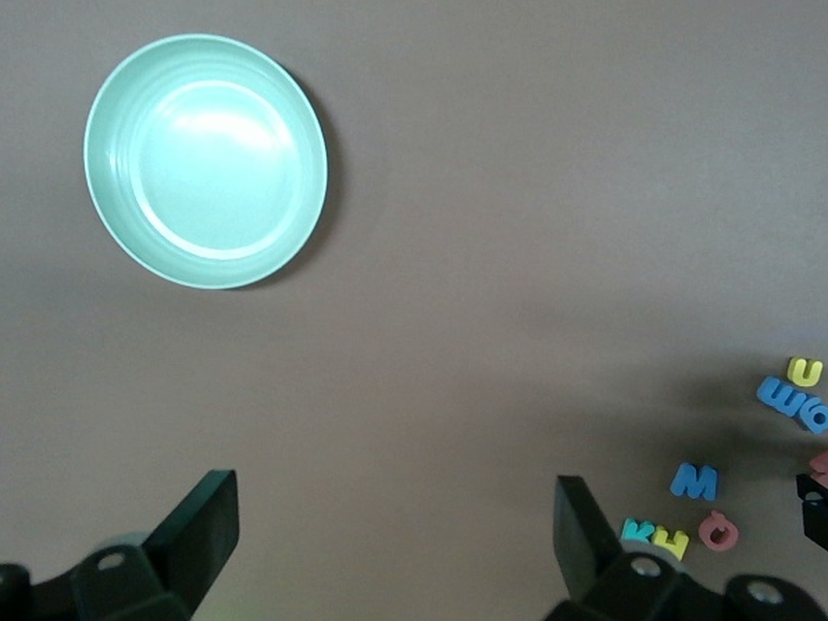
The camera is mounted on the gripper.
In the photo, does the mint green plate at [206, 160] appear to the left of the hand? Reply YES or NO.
YES
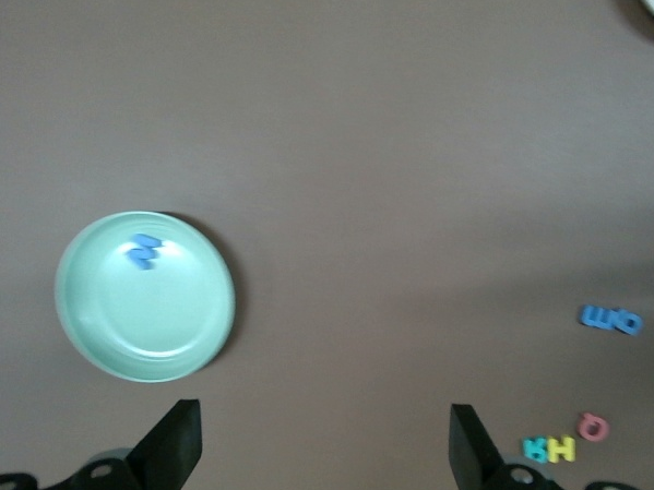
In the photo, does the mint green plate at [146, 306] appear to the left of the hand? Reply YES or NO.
YES
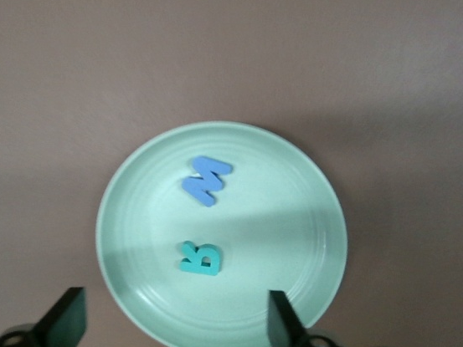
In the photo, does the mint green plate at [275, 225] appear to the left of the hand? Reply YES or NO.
NO
